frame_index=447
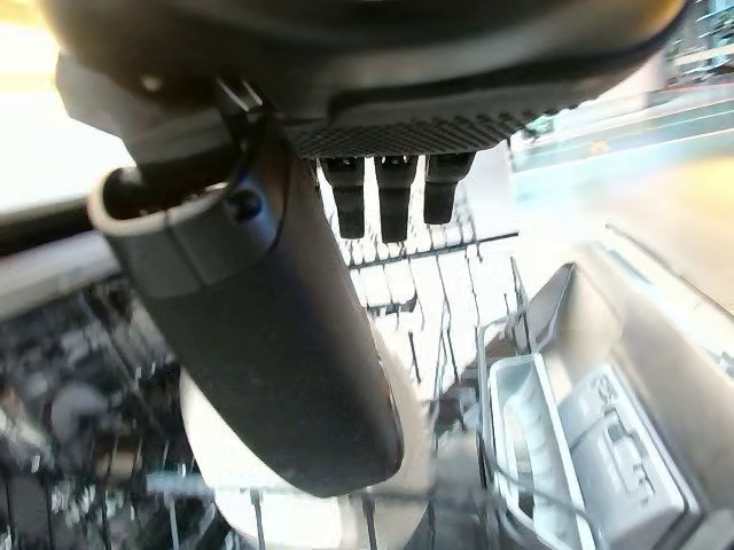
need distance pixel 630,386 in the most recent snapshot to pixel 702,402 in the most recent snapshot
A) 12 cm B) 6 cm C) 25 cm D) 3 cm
B
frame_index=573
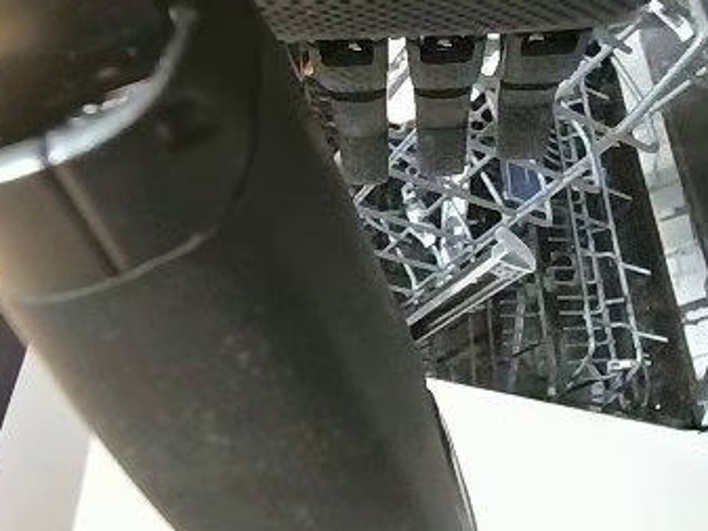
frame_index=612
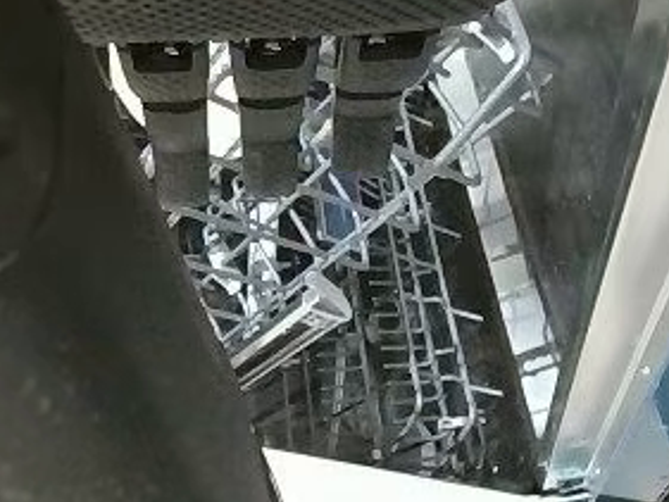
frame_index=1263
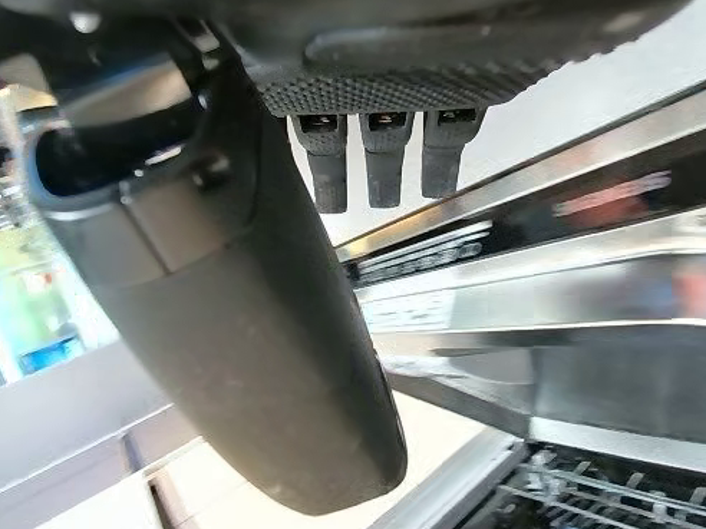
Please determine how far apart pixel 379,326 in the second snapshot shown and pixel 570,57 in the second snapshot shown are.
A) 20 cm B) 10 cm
B
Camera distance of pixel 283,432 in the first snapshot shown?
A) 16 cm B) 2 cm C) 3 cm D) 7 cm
D
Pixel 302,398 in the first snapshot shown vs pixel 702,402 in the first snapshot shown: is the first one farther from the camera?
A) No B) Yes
A
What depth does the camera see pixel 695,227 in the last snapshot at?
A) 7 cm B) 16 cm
B
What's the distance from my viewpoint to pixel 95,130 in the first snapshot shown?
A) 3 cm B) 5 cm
B
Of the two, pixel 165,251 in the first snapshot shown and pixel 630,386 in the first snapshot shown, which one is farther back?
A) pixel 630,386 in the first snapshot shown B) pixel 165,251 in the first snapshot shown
A
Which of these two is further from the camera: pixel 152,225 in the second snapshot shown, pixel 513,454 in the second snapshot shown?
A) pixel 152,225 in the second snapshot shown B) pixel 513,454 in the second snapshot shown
B
